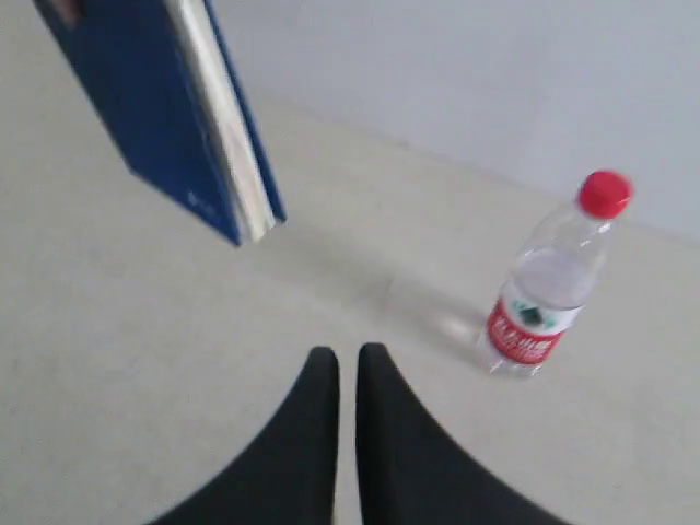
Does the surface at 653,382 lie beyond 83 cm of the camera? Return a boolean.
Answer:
False
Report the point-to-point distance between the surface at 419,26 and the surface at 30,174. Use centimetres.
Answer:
Approximately 51 cm
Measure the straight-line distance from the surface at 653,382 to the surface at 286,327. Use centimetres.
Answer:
Approximately 37 cm
